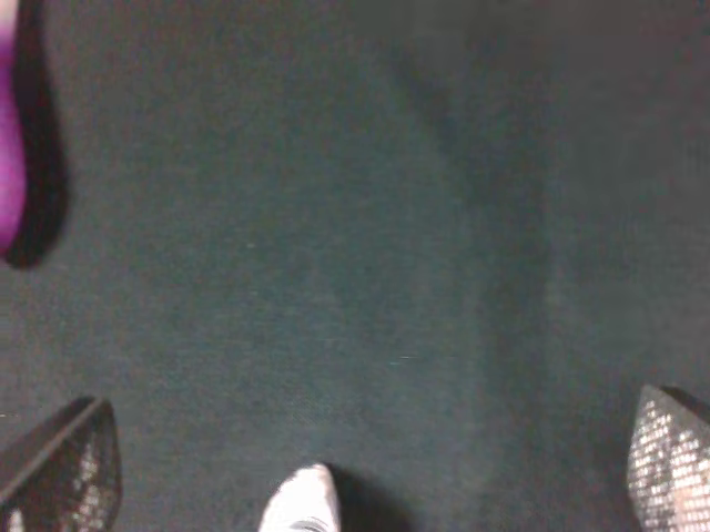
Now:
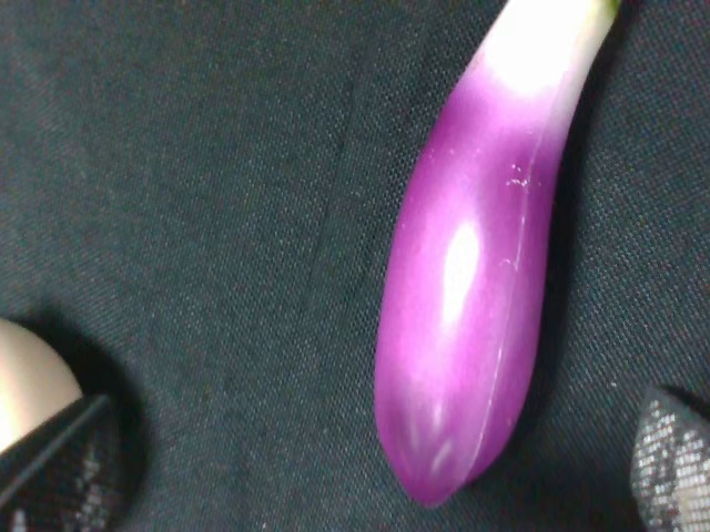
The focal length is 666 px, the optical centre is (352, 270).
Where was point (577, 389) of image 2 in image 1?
[82, 193]
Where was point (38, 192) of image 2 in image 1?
out of view
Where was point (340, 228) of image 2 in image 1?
out of view
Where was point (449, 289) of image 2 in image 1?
out of view
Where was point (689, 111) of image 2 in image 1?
[97, 20]
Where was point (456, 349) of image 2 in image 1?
out of view
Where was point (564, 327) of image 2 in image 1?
[64, 158]
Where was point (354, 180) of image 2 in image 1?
out of view
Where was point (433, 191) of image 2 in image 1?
out of view
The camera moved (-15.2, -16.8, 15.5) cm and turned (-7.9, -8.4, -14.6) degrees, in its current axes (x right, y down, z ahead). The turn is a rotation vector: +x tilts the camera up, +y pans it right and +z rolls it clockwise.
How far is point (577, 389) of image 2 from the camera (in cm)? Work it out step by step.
Same point in image 1: (82, 193)
Lens distortion: small
Corrected for the turn = (82, 193) rotated by (7.9, 8.4, 14.6) degrees = (221, 51)
Parallax in x = 221 - 577 = -356 px
Pixels from centre = 221 - 352 = -131 px
Depth = (focal length · move right - pixels from centre · move ahead) / parallax = (666 · (-15.2) - (-131) · 15.5) / (-356) = (-10123.2 - (-2030.5)) / (-356) = -8092.7 / (-356) = 22.7 cm
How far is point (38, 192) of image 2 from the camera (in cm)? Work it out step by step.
Same point in image 1: out of view, so can't triangulate
Depth ≈ 25.0 cm
